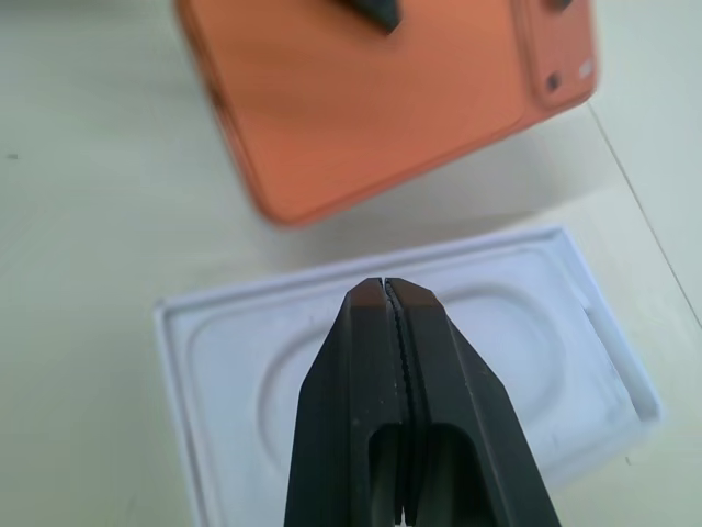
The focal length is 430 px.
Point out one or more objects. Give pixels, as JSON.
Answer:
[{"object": "white box", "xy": [221, 362]}]

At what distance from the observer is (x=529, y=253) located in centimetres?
22.4

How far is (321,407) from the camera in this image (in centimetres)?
6.3

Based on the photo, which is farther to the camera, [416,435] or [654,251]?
[654,251]

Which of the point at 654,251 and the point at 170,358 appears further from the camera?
the point at 654,251

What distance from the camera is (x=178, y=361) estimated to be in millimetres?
149

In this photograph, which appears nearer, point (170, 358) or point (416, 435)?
point (416, 435)

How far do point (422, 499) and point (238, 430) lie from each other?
9.7 centimetres

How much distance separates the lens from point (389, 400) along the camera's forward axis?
61 millimetres

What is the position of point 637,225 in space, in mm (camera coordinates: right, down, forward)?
(183, -23, 268)

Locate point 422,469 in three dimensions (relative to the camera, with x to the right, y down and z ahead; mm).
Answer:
(11, 29, 61)

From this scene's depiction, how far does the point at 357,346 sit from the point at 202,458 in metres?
0.097

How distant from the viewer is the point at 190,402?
14.4 cm

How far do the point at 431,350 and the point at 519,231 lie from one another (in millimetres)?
183

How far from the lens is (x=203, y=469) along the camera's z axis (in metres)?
0.136

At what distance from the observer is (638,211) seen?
27.5cm

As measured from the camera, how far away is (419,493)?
0.208ft

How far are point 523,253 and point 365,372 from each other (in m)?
0.183
